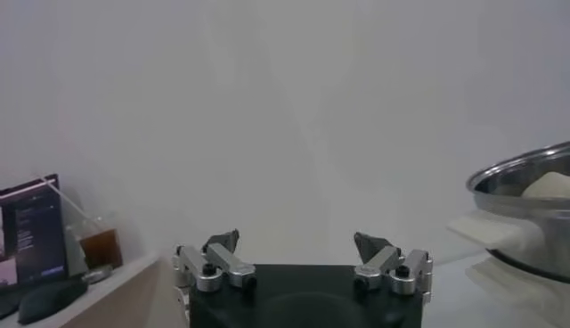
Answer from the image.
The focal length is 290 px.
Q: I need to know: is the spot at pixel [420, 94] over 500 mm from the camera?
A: Yes.
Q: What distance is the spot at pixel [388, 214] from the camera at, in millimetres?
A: Around 642 mm.
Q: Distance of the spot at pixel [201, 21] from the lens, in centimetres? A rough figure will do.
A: Estimated at 65 cm.
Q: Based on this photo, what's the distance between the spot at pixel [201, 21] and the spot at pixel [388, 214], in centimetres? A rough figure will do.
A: That's roughly 59 cm.
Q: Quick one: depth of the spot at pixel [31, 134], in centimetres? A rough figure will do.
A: The camera is 70 cm from the spot at pixel [31, 134].
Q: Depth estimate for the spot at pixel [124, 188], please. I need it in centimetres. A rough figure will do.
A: Estimated at 69 cm.
